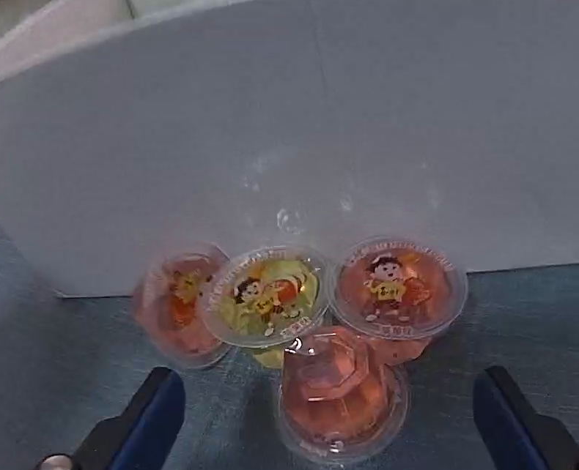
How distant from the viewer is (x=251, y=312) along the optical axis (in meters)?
0.146

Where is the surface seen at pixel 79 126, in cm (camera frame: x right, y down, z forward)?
(-7.0, -3.6, 13.5)

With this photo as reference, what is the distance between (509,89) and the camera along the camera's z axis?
11.2 cm

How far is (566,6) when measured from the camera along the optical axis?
0.090 metres

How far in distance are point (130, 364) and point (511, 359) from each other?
0.151 m

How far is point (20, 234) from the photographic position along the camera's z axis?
18.0 centimetres

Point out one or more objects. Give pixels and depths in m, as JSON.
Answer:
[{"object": "white box", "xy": [319, 129], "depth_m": 0.131}, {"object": "upturned red cup", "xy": [340, 395], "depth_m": 0.126}]

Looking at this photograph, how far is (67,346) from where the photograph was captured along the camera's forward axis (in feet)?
0.626

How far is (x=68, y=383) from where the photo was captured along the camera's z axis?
176 mm

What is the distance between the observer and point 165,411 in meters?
0.100

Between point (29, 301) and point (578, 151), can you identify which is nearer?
point (578, 151)

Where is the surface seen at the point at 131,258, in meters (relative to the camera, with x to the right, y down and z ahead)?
(-0.067, 0.009, 0.183)

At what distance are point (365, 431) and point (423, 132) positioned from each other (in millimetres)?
95

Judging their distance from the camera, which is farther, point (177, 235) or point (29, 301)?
point (29, 301)

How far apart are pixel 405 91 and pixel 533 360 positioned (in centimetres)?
10.4

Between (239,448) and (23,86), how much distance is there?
0.465 ft

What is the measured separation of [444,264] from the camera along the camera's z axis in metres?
0.145

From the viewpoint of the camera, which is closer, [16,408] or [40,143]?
[40,143]
